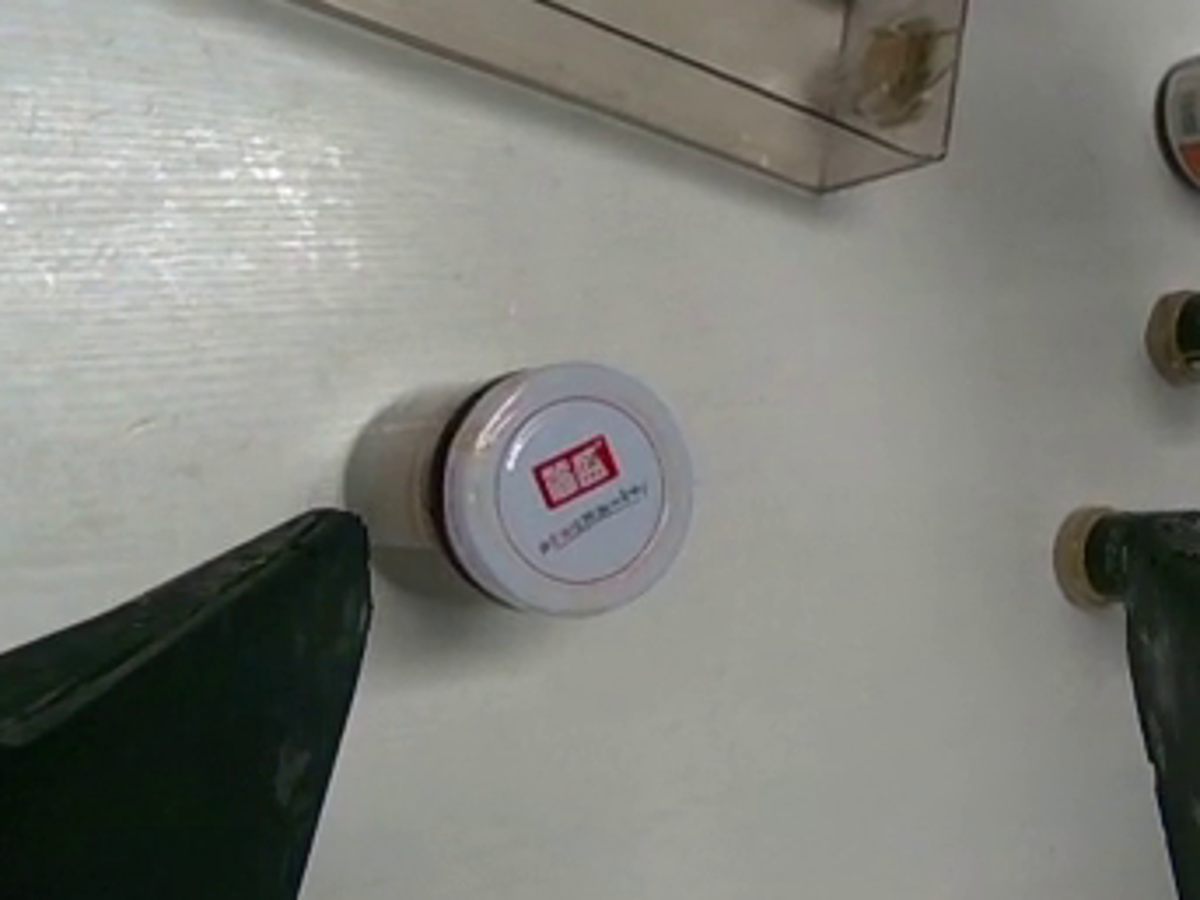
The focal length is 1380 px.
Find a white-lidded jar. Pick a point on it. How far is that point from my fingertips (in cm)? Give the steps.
Where the fingertips would meet: pixel (739, 546), depth ≈ 14.9 cm
White-lidded jar: pixel (547, 481), depth ≈ 32.3 cm
Ahead = object depth - fingertip depth = 32.3 - 14.9 = 17.4 cm
Right of the fingertips ≈ -5.1 cm
Down from the fingertips ≈ 0.4 cm
Total distance = √(ahead² + right² + down²) = √(17.4² + (-5.1)² + 0.4²) = 18.1 cm
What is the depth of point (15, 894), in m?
0.084
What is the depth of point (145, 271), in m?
0.366
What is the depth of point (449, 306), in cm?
41.2
